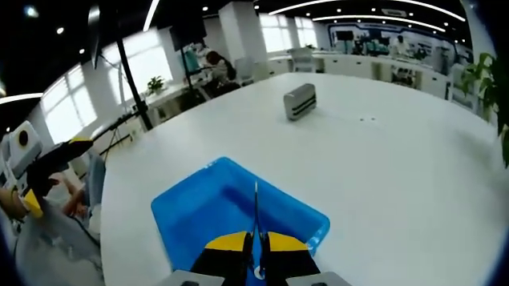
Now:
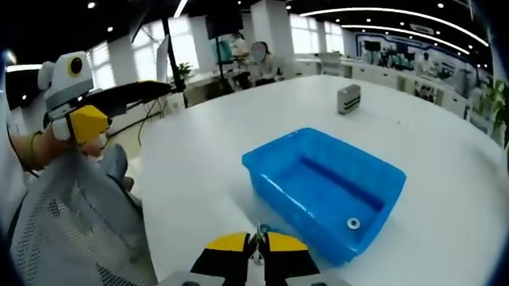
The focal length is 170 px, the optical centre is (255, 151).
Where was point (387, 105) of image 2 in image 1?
[352, 99]
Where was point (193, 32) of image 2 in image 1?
[163, 44]
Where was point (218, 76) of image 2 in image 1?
[188, 87]
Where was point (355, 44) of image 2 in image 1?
[328, 35]
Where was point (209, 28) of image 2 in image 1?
[174, 39]
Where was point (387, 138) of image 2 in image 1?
[342, 146]
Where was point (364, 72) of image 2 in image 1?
[337, 63]
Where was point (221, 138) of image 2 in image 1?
[165, 167]
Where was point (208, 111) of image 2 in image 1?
[163, 134]
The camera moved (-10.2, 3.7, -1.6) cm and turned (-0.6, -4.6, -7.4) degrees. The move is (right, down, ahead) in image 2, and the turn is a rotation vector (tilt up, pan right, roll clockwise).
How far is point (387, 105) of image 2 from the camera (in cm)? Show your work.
In image 1: (352, 99)
Lens distortion: too large to triangulate
Depth ≈ 45.3 cm
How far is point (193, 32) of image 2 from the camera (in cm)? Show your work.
In image 1: (163, 44)
Lens distortion: too large to triangulate
Depth ≈ 329.2 cm
